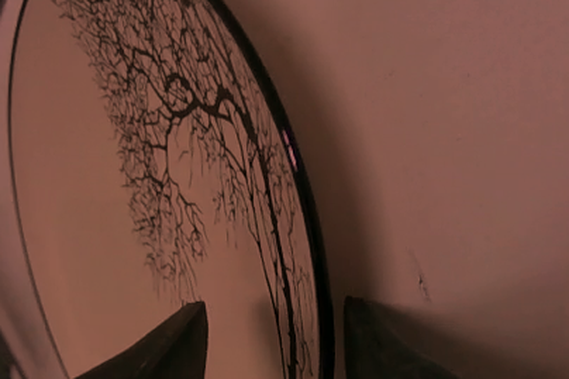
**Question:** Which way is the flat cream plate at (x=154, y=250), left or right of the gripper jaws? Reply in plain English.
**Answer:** Should be left.

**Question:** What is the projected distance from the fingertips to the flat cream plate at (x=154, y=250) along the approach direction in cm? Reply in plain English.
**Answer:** 4.8 cm forward.

